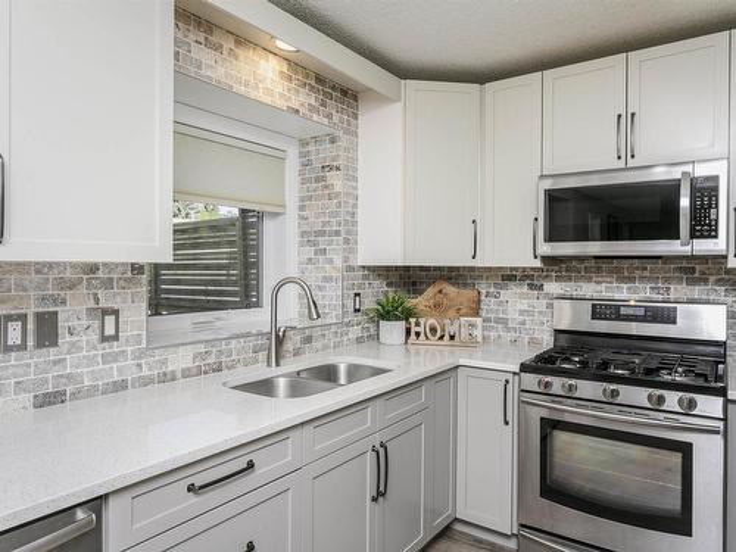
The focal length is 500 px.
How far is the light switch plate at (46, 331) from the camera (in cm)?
153.9
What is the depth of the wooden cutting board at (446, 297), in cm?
291.4
